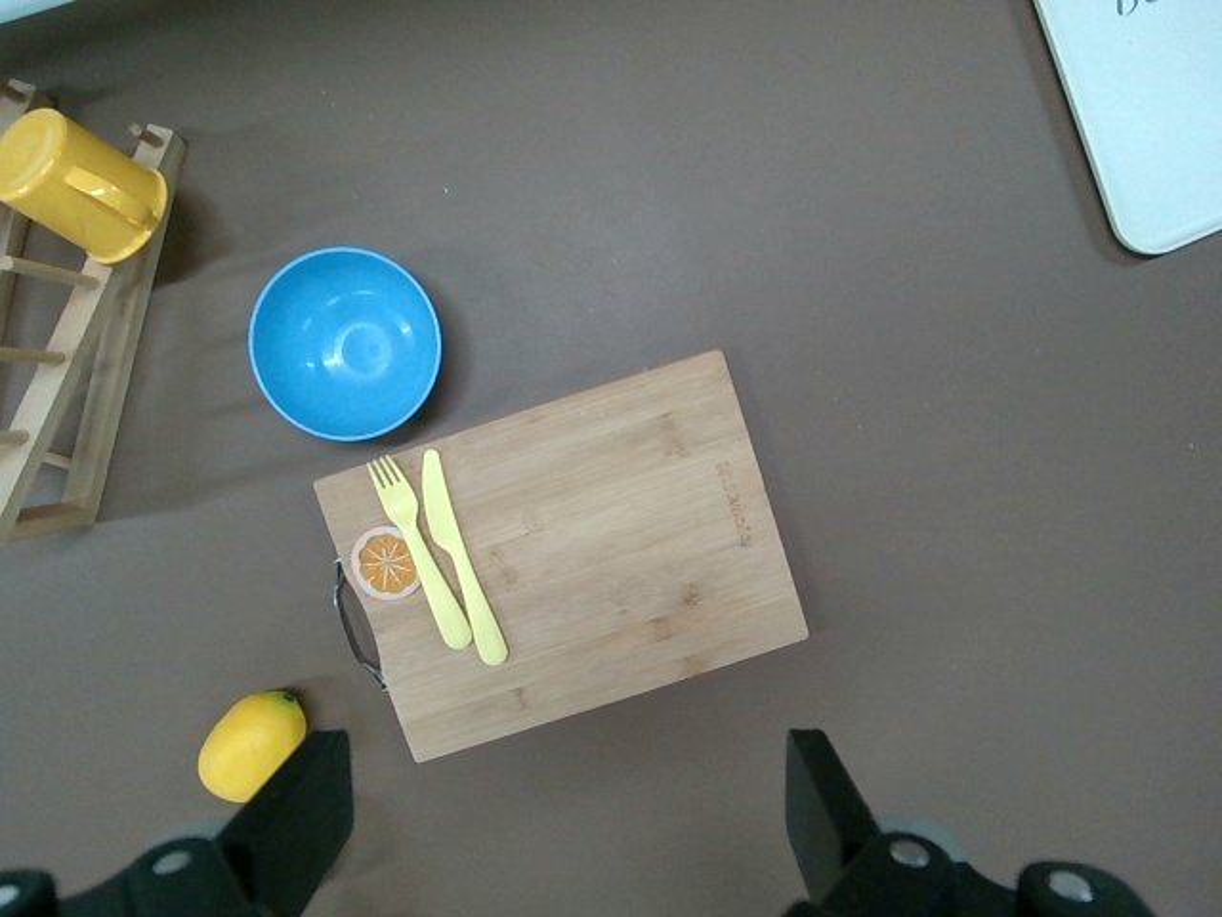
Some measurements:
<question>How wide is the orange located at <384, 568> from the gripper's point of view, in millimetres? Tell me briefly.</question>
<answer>Close to 48 mm.</answer>
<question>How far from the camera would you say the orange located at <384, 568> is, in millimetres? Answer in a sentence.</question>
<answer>That's 562 mm.</answer>
